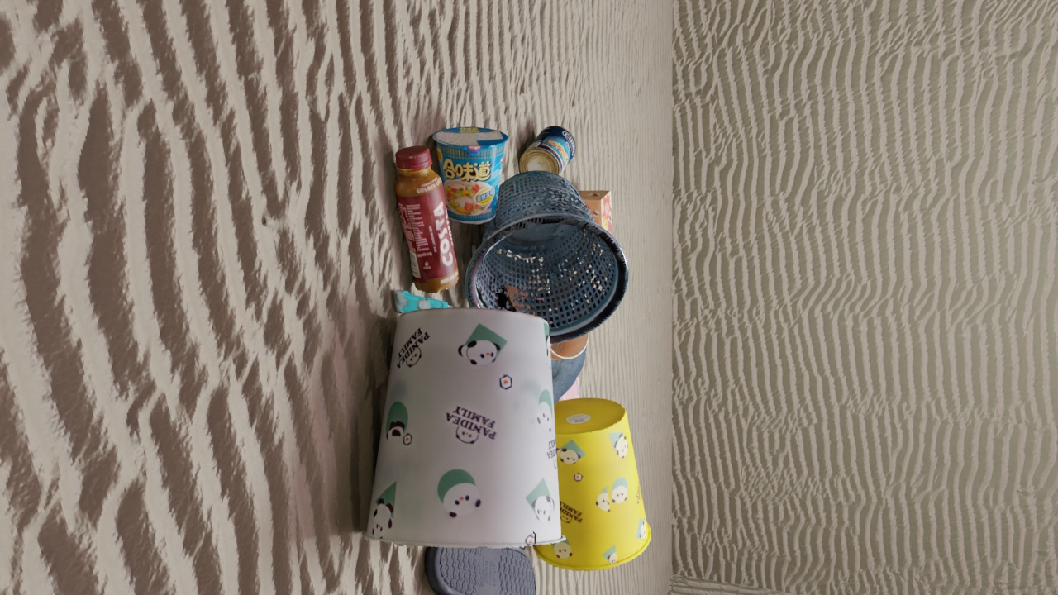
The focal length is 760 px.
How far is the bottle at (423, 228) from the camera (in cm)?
91.5
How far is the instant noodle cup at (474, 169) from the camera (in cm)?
100.6
